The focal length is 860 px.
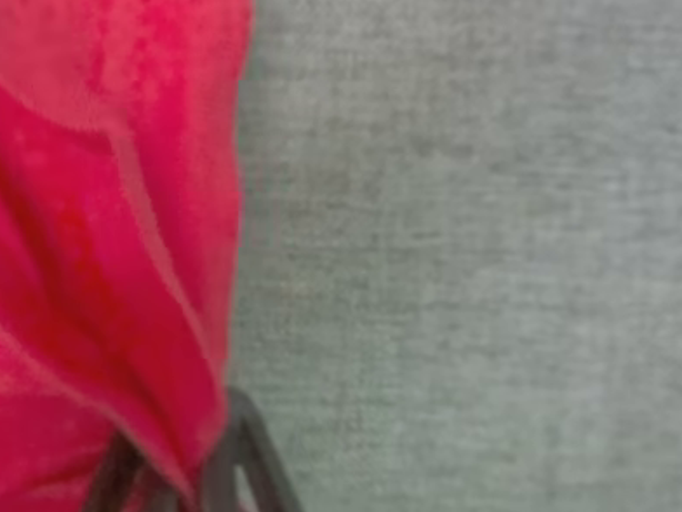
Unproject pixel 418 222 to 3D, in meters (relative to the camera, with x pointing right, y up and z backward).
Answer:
(0.010, 0.004, -0.120)

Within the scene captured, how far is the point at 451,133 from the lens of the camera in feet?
0.397

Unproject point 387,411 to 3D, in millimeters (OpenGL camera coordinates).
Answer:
(6, -21, -119)

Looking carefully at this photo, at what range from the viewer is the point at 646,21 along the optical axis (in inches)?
5.00

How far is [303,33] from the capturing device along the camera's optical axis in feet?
0.383

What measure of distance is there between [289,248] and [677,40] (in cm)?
5.9

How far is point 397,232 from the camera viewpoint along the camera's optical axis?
4.70 inches

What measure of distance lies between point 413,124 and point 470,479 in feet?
0.161

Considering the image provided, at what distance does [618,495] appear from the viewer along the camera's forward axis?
0.126 m

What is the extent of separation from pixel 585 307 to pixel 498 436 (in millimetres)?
21

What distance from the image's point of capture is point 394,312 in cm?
11.9

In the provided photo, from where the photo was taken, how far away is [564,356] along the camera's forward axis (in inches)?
4.89

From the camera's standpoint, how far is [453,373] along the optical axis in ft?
0.396

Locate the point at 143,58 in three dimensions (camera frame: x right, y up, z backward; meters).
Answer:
(-0.024, 0.024, -0.105)

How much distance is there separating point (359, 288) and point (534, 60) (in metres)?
0.038

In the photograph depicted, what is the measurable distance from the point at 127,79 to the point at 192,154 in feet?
0.040

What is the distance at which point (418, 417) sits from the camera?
0.120 meters

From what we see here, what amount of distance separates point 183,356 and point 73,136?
1.09 inches
